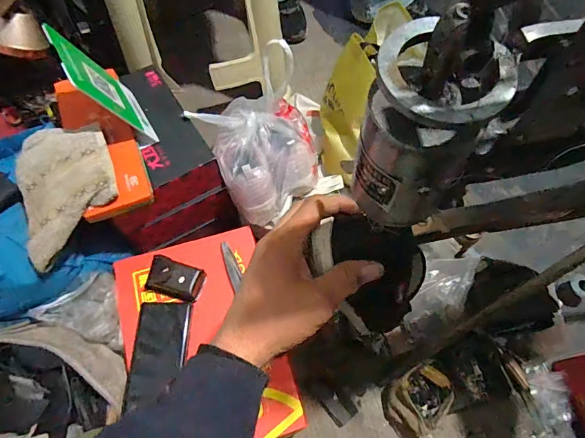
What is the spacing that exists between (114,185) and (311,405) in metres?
0.46

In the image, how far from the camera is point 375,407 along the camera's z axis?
2.174 feet

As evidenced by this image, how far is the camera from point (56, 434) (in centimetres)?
54.8

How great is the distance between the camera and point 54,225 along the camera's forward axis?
0.51 metres

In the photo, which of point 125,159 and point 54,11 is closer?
point 125,159

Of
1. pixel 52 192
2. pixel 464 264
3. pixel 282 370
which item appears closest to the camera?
pixel 52 192

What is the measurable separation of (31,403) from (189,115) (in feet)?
1.47

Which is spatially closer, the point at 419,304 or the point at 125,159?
the point at 125,159

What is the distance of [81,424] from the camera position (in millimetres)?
556

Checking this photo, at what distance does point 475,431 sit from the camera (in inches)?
25.33

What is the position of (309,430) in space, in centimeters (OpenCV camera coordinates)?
(2.9, 34.3, 65.0)

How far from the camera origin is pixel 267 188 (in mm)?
628

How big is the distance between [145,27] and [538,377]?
2.907 feet

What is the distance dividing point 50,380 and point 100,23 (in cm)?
58.6

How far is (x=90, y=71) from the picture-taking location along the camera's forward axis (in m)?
0.53

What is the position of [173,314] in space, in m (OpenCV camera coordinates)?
(-0.174, 0.141, 0.604)

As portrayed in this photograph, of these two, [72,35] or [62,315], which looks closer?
[62,315]

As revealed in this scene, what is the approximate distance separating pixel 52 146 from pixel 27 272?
165 millimetres

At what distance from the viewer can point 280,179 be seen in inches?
25.76

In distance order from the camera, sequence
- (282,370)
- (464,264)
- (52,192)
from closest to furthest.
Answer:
1. (52,192)
2. (282,370)
3. (464,264)

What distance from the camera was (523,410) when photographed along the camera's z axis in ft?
2.14

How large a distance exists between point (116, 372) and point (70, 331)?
0.305 ft

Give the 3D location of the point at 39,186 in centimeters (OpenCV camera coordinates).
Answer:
(-31.8, -4.1, 53.1)
